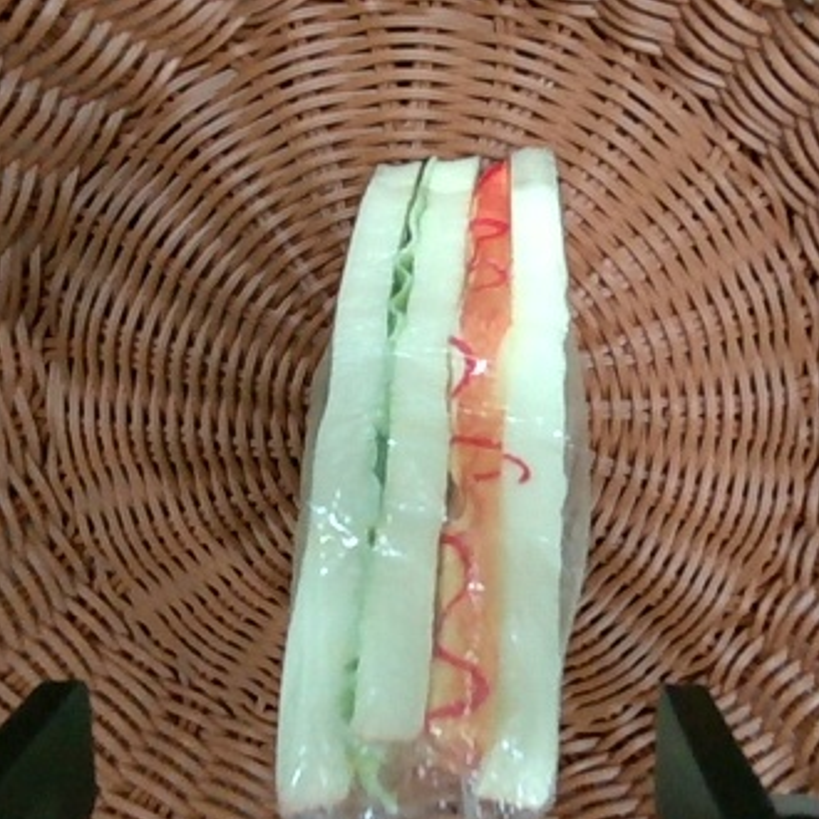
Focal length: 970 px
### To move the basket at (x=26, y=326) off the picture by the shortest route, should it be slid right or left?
left

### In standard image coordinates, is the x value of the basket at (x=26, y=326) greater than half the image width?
no

